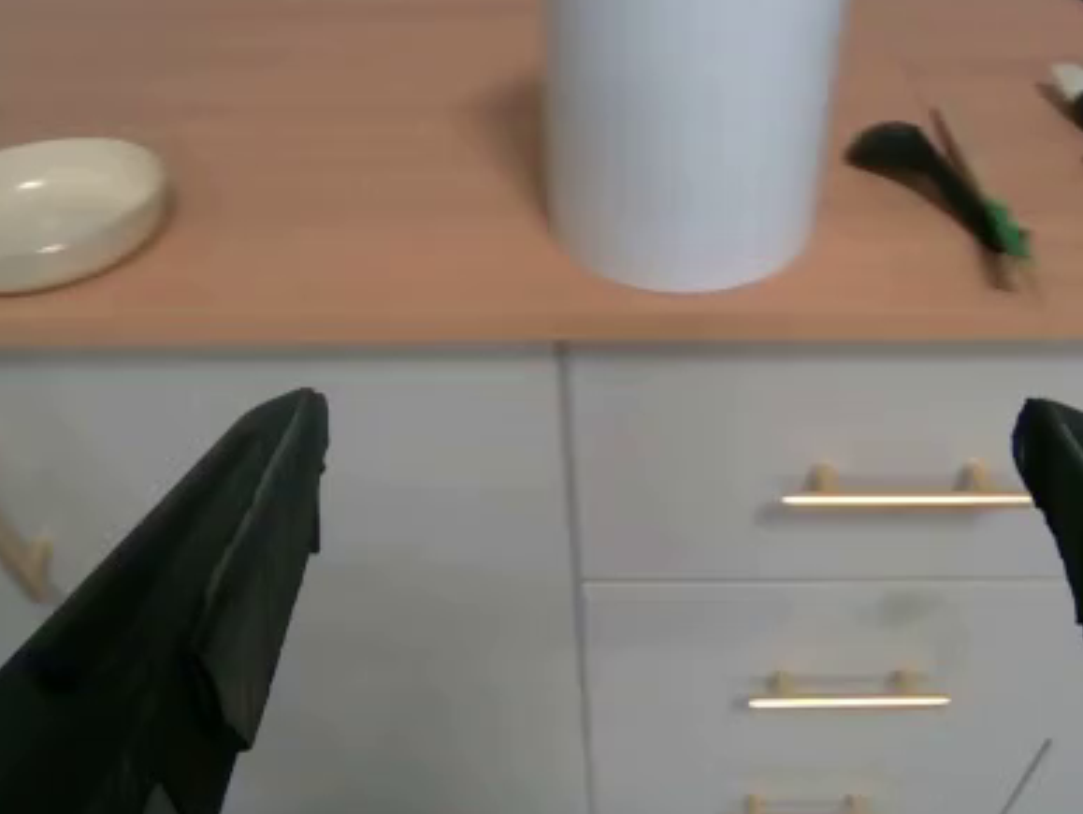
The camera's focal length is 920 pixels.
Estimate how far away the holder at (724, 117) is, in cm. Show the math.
Real size ≈ 11.7 cm
Endpoints: (545, 117), (826, 117)
Size in the image = 826 - 545 = 281 px
Depth = focal length · real size / size in the image = 920 · 11.7 / 281 = 38.3 cm
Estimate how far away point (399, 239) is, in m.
0.434
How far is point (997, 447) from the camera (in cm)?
47.7
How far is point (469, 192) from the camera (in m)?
0.468
